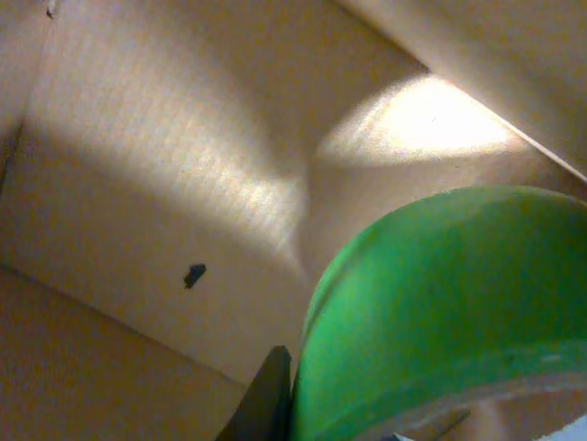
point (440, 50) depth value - 10 cm
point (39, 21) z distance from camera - 11 cm
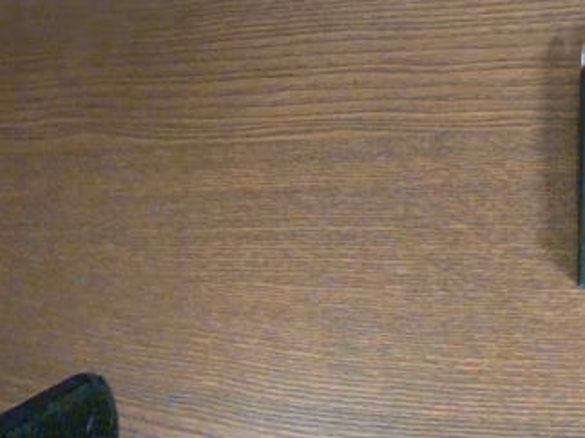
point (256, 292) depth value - 30 cm
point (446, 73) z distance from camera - 26 cm
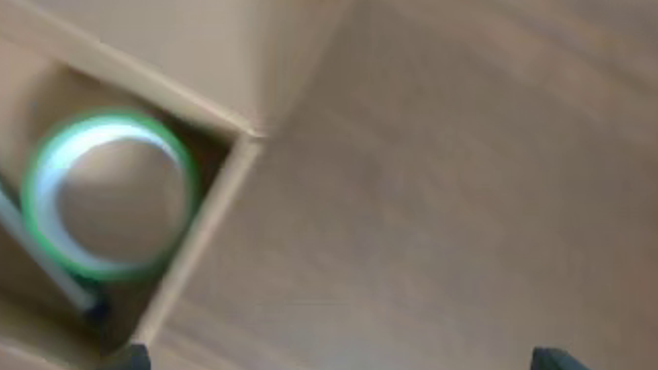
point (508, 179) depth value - 45 cm
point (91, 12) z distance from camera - 31 cm
